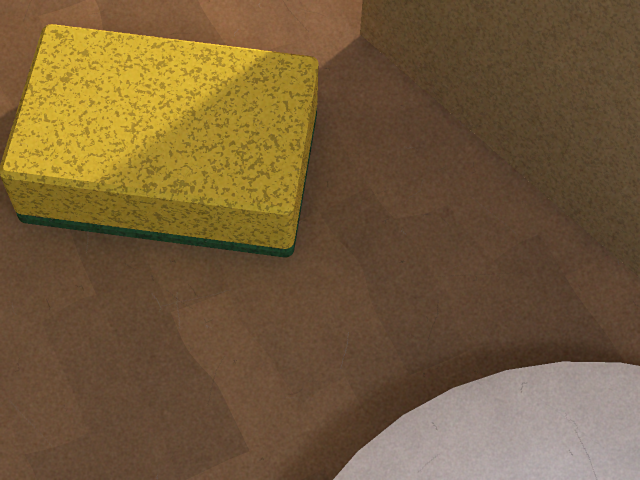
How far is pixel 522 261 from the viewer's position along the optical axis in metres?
0.442

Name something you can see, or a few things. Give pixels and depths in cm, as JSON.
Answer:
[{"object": "sponge", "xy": [163, 140], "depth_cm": 42.2}]

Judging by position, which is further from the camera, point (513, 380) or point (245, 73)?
point (245, 73)

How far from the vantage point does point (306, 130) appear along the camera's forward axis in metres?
0.427

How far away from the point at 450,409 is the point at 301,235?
0.302ft

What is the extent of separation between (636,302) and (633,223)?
33 mm

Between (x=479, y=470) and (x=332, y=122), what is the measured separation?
152 millimetres

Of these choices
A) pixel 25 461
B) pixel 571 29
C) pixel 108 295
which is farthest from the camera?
pixel 108 295

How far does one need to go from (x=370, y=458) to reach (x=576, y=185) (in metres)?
0.128

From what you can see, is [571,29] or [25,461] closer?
[571,29]

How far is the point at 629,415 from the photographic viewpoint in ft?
1.308

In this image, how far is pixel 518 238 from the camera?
0.446m

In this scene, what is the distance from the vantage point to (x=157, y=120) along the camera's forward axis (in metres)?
0.425

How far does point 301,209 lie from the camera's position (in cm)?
45.1

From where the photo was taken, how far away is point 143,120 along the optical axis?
42.5 cm

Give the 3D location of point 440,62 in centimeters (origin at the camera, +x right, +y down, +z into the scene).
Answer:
(4.6, -6.8, 45.2)

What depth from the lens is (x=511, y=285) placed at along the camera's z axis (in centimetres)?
43.7

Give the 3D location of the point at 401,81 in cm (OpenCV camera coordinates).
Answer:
(3.3, -6.4, 47.9)
